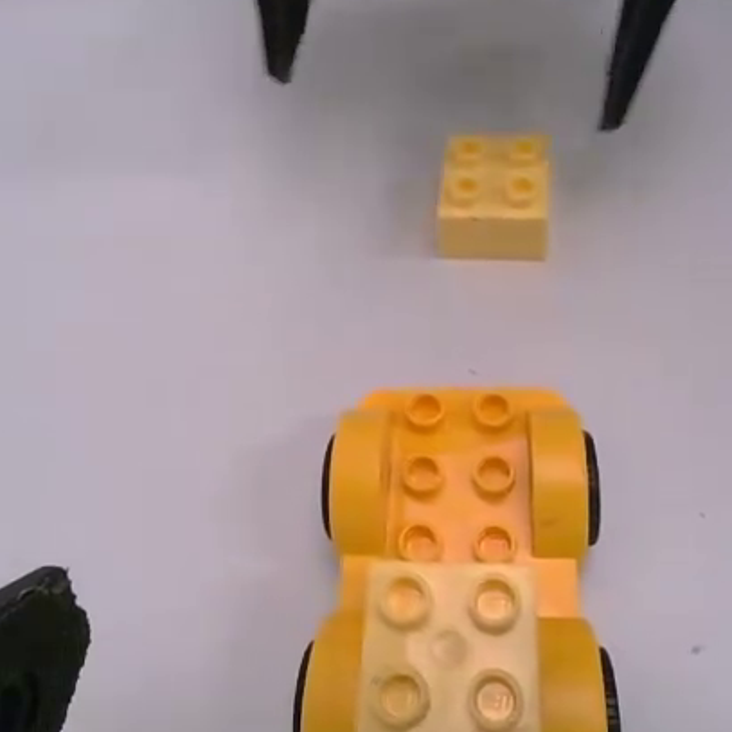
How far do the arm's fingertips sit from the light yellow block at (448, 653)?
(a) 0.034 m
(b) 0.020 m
a
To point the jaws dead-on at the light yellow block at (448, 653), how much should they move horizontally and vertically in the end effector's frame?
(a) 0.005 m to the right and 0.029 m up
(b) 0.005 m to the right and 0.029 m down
b
